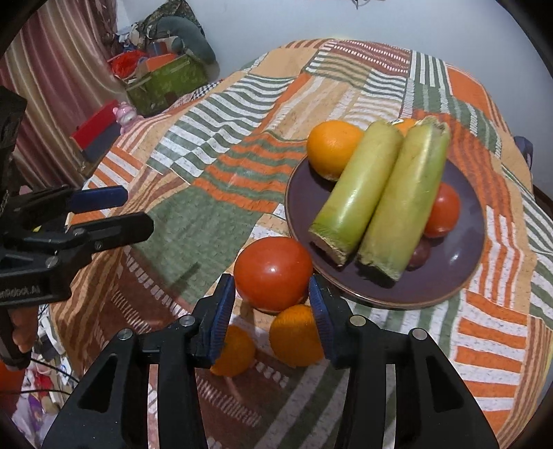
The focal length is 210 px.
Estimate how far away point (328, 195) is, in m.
0.189
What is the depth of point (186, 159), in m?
0.248
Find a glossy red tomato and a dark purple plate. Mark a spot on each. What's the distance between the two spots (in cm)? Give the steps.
Glossy red tomato: pixel (273, 270), depth ~ 11.7 cm
Dark purple plate: pixel (452, 264), depth ~ 11.7 cm
Gap in the image plane ~ 13.7 cm
Depth gap = 11.7 - 11.7 = 0.0 cm
Distance = sqrt(gap in the image plane**2 + depth gap**2) = sqrt(13.7**2 + 0.0**2) = 13.7 cm
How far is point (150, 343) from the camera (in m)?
0.064
